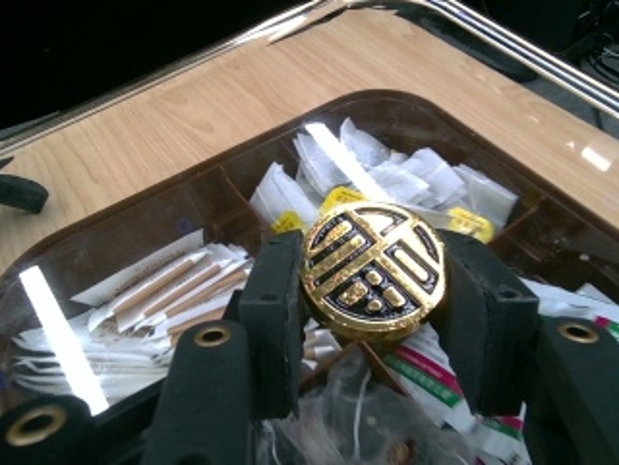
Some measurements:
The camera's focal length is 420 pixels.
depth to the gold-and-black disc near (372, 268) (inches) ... 4
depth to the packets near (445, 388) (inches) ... 7
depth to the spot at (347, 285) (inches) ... 4
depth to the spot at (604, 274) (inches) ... 8
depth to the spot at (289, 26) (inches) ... 17
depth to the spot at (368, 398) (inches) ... 6
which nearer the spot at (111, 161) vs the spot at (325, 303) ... spot at (325, 303)
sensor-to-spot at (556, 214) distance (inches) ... 8
